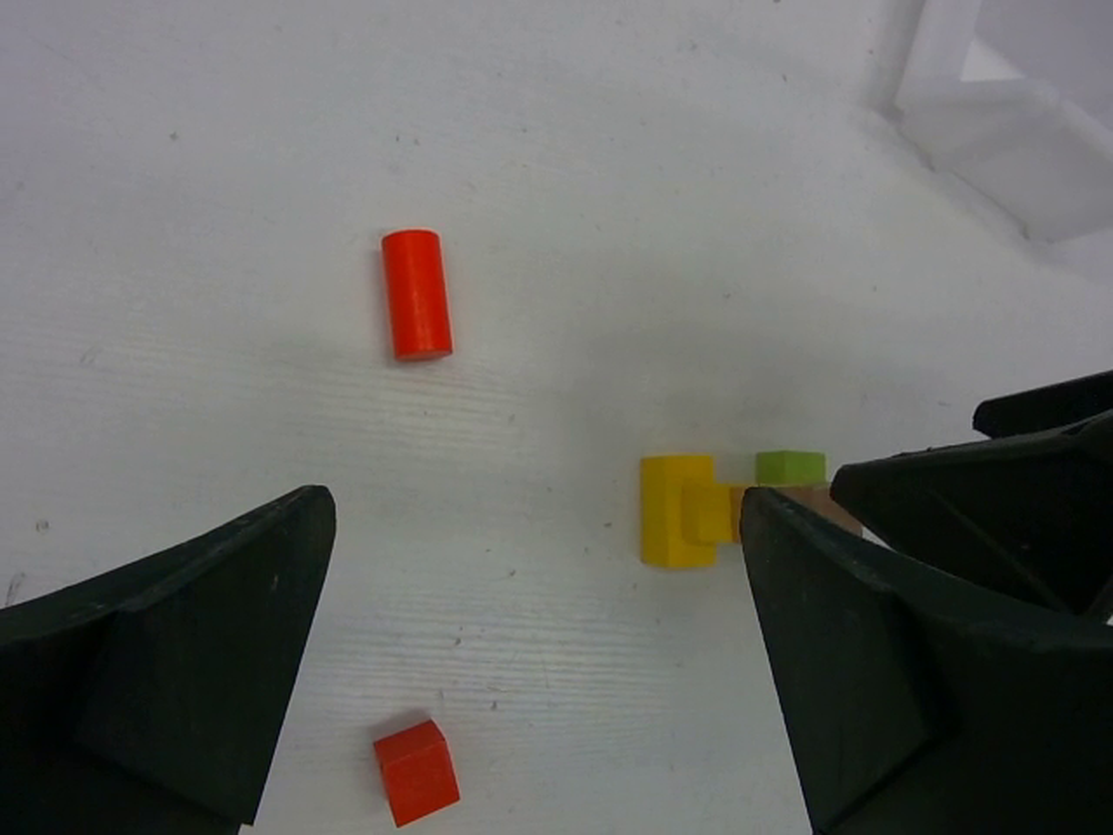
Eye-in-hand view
If y increases upward from the bottom of the image, is the y of the small red cube at (414, 764) minus the y of the red cylinder at (411, 251) negative or positive?
Negative.

Would a line sliding down from the top of the photo reach the red cylinder at (411, 251) before the small red cube at (414, 764)?
Yes.

